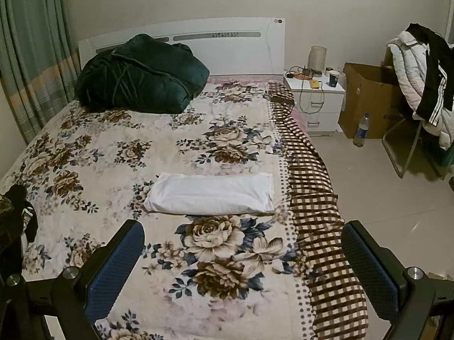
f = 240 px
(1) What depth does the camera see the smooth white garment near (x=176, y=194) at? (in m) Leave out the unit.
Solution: 0.822
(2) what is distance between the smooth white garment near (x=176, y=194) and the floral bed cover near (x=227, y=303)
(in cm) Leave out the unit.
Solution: 42.9
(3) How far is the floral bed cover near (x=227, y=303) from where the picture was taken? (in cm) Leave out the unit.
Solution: 53.5
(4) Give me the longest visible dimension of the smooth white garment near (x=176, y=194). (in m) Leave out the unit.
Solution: 0.446
